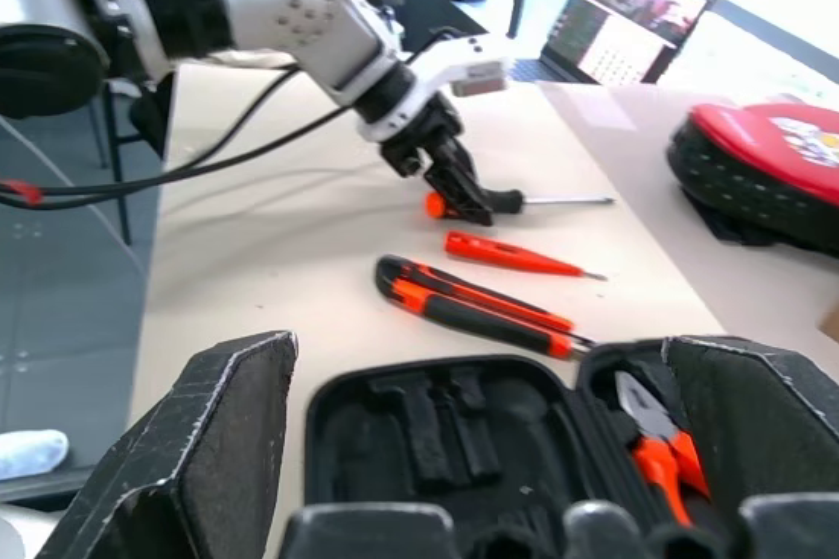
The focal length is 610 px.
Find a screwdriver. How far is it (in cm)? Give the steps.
Location: (460, 244)
Opposite edges: (445, 240), (607, 278)
Size in the image = sqrt((607 - 445)^2 + (278 - 240)^2) = 166 px
True size ≈ 12.7 cm
Distance from the camera = focal length * true size / size in the image = 610 * 12.7 / 166 = 46.7 cm
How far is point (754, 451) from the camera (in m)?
0.077
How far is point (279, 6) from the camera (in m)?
0.337
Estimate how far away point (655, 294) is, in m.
0.455
